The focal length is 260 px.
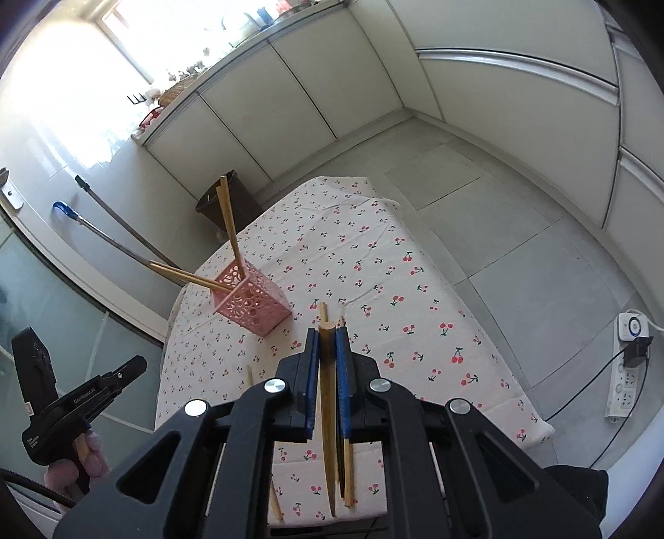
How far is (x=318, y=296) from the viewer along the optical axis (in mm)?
378

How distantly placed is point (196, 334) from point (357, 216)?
0.42 m

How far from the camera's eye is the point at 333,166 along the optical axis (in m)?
1.21

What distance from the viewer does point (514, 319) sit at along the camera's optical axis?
1.377 feet

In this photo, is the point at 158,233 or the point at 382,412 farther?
the point at 158,233

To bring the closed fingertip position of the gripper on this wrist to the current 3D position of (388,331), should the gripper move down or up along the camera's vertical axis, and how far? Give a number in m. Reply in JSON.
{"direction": "down", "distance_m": 0.030}

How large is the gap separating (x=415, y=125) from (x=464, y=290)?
0.95 meters

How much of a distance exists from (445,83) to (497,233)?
52.2cm

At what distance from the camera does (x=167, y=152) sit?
100.0 centimetres

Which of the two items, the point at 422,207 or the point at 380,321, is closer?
the point at 380,321

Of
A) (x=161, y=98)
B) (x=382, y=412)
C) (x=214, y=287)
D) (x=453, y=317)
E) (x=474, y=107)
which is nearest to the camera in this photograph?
(x=382, y=412)

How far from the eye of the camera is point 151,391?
1.571 ft

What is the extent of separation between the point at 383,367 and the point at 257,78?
3.974 ft

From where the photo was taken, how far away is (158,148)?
3.185 feet

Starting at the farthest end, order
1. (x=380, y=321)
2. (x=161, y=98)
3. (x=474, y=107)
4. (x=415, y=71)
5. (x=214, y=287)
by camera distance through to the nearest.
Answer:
(x=161, y=98)
(x=415, y=71)
(x=474, y=107)
(x=214, y=287)
(x=380, y=321)

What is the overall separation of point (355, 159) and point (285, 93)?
1.536ft

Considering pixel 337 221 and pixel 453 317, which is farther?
pixel 337 221

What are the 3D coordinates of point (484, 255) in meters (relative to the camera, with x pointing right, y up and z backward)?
(0.381, 0.046, -0.538)

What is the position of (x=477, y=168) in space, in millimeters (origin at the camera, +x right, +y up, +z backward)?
(502, 356, -701)

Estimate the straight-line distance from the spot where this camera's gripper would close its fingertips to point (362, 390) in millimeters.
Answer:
51

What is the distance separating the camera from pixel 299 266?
43.9 cm

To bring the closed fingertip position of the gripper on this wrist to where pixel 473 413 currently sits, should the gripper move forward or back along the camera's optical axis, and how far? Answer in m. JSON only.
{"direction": "back", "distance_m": 0.070}

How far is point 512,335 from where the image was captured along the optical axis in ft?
1.33

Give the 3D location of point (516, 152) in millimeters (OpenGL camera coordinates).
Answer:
(522, 337, -502)

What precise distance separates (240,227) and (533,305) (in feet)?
3.68

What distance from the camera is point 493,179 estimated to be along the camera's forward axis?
25.11 inches

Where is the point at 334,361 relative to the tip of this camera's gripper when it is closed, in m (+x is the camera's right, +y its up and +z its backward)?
(0.002, -0.005, 0.013)
